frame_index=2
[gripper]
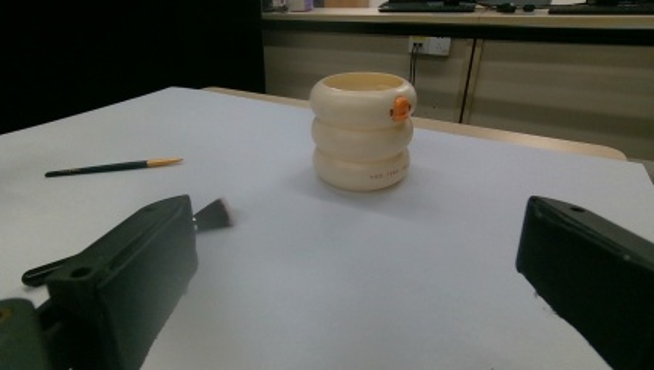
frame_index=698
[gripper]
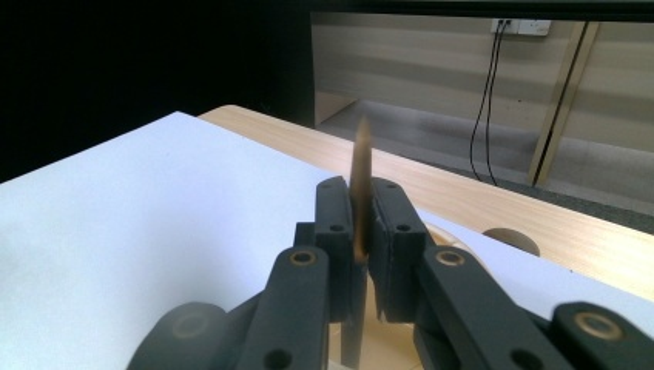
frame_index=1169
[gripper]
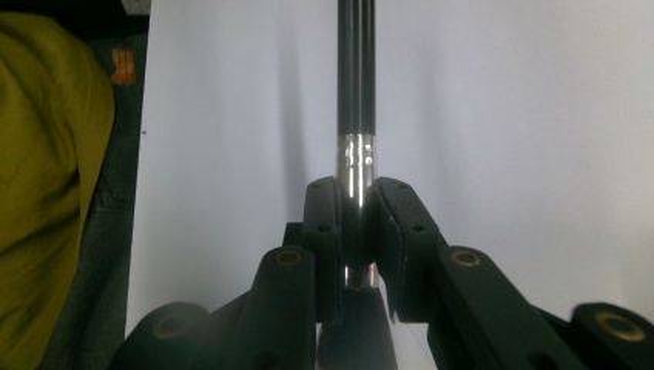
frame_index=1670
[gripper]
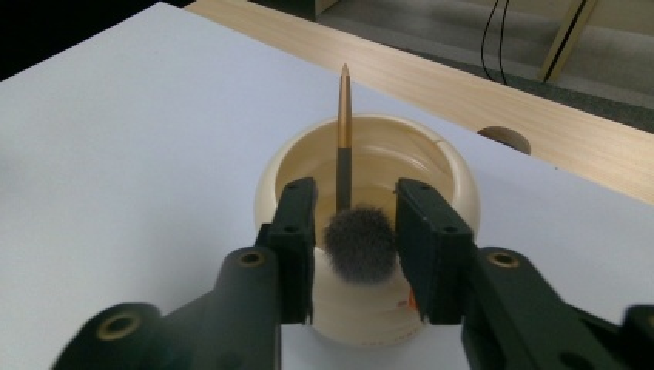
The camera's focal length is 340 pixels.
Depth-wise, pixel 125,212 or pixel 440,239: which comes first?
pixel 440,239
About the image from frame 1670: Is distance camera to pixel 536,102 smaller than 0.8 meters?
yes
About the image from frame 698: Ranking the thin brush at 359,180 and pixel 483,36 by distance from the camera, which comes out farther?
pixel 483,36
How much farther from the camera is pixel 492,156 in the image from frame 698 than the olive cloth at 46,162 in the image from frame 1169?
1.290 meters
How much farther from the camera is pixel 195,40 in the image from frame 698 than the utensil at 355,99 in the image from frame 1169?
0.987 meters
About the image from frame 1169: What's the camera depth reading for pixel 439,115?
0.203 meters
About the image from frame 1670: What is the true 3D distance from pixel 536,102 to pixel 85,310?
0.427 meters
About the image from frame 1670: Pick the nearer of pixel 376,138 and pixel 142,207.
pixel 376,138
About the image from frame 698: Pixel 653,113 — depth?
1.030 meters
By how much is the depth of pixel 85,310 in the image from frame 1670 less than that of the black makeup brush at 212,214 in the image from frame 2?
0.058 meters
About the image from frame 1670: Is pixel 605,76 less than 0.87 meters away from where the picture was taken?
no
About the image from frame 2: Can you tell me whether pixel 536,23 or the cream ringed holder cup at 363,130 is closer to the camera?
the cream ringed holder cup at 363,130
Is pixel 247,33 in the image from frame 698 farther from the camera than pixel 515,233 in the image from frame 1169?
yes
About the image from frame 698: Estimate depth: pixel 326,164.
0.442 meters
